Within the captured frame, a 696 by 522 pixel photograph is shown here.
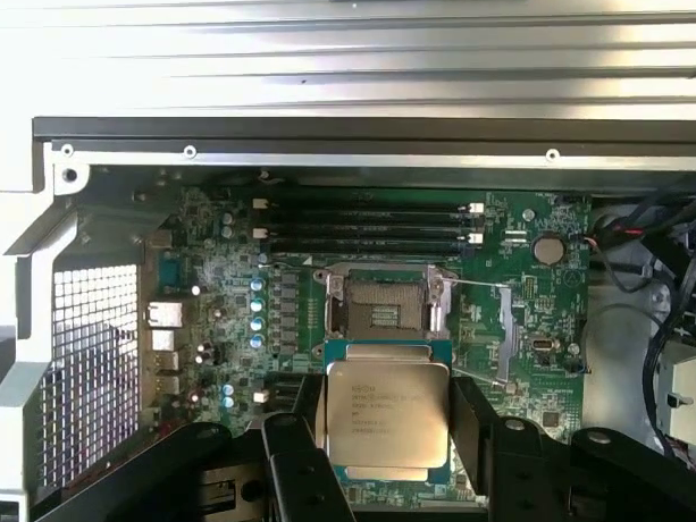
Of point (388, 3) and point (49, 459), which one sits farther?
point (388, 3)

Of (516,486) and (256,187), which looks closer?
(516,486)

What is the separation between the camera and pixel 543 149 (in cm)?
16.9

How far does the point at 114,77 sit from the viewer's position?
1.175ft

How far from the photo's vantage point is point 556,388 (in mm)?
320

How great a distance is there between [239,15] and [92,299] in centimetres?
24.2

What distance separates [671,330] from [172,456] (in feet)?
0.991

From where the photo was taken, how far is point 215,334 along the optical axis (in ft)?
1.095

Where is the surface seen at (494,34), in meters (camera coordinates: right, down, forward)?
(0.109, -0.168, 0.329)

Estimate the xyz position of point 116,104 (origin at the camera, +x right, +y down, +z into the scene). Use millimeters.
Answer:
(-187, -126, 359)

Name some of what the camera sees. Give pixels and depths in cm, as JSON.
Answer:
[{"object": "cpu", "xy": [387, 412], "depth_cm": 14.2}]

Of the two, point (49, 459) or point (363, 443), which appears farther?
point (49, 459)

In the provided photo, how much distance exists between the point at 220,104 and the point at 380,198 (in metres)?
0.148

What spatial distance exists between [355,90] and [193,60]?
0.430 feet

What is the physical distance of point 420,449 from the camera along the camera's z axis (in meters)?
0.141

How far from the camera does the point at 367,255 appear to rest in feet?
1.062

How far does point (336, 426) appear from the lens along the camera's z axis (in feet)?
0.470

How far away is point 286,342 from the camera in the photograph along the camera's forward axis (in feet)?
1.077
